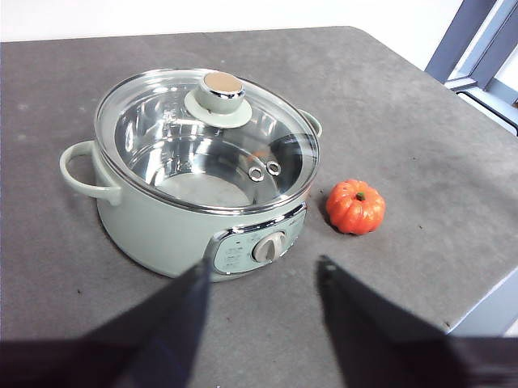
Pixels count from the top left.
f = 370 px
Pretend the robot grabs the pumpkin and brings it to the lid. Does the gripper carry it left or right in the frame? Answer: left
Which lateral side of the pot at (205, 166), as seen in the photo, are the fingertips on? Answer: right
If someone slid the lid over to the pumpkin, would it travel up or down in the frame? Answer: down
